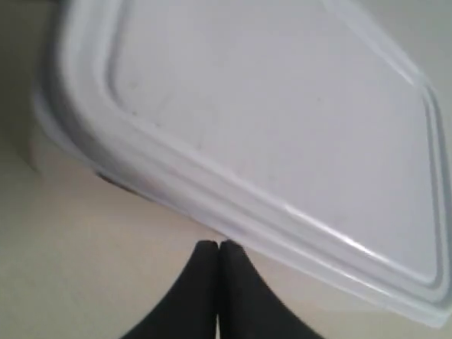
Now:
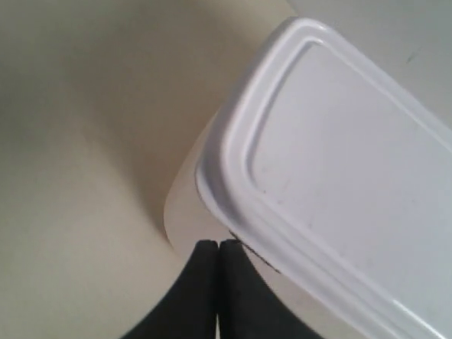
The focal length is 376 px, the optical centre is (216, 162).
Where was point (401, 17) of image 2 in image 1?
out of view
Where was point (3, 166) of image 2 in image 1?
out of view
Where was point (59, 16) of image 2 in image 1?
out of view
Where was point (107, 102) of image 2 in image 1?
out of view
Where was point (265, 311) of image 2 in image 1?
on the gripper
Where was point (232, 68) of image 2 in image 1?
out of view
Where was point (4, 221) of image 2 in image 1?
out of view
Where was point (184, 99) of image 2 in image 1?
out of view
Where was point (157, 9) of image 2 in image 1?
out of view
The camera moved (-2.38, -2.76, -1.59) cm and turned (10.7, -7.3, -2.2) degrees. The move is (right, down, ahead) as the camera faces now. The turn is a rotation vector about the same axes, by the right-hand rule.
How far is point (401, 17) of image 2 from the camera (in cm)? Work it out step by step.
Same point in image 1: out of view, so can't triangulate
Depth by eye ~ 25.9 cm
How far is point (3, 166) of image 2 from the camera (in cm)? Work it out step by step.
Same point in image 1: out of view, so can't triangulate
Depth by eye ~ 15.7 cm
